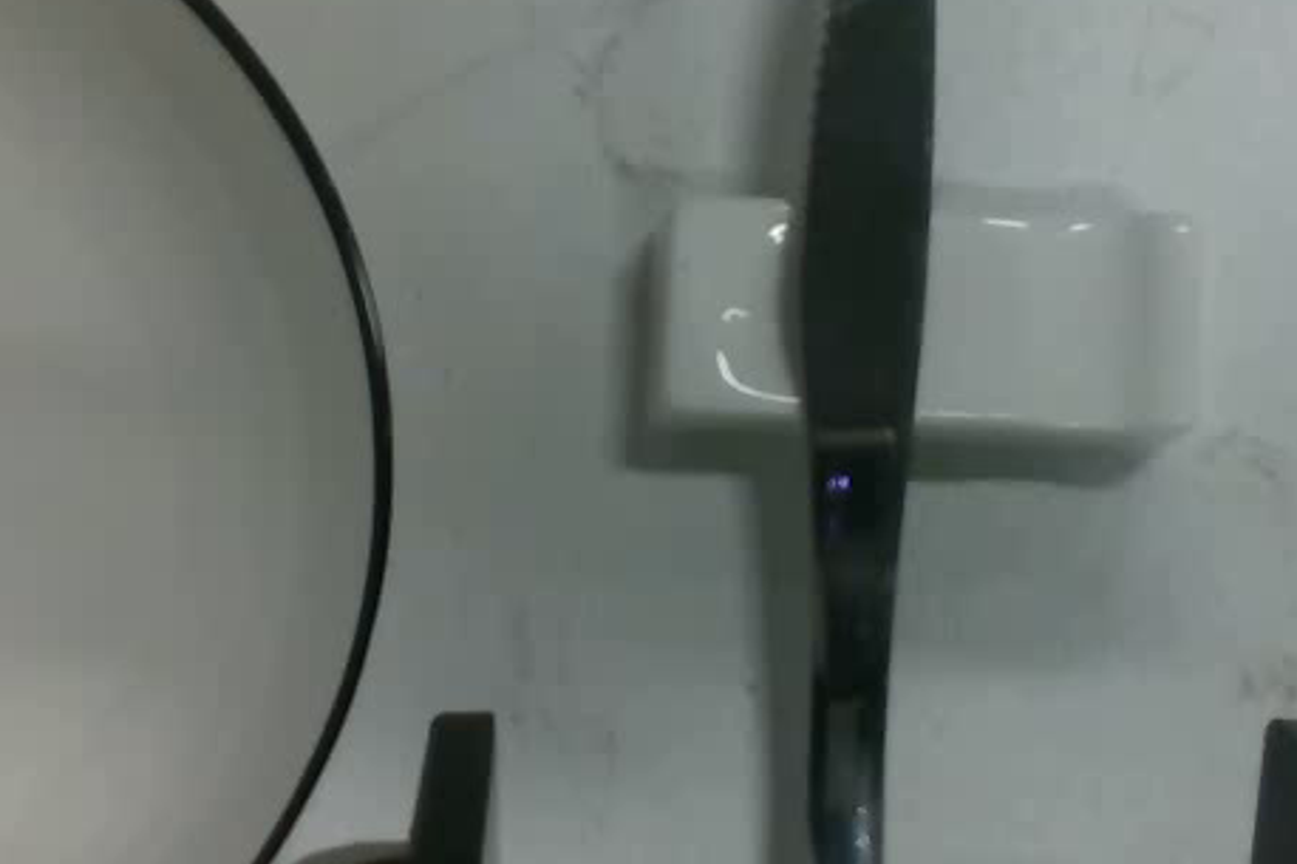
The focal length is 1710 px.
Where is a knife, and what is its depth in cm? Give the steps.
Position in the image: (867, 216)
Endpoints: (804, 406), (912, 413)
Span in pixels = sqrt((912 - 804)^2 + (413 - 406)^2) = 108 px
Actual span ≈ 1.4 cm
Distance = focal length * actual span / span in pixels = 1710 * 1.4 / 108 = 22.2 cm
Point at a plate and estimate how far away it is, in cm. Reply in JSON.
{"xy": [35, 446], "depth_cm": 24.0}
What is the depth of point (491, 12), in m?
0.250
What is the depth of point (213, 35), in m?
0.229
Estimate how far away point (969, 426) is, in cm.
23.0
